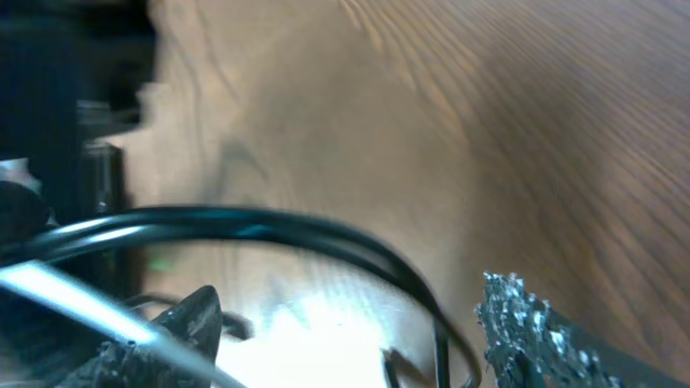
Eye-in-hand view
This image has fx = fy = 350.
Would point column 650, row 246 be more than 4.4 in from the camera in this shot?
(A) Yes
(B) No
(A)
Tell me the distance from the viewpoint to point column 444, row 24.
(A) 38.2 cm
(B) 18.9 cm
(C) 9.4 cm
(A)
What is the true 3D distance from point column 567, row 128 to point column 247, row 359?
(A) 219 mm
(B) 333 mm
(B)
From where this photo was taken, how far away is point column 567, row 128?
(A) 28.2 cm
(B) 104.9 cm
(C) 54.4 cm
(A)
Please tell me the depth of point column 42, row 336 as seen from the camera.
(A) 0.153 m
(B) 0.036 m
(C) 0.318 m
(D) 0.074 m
(D)
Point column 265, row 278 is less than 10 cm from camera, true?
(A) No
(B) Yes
(A)
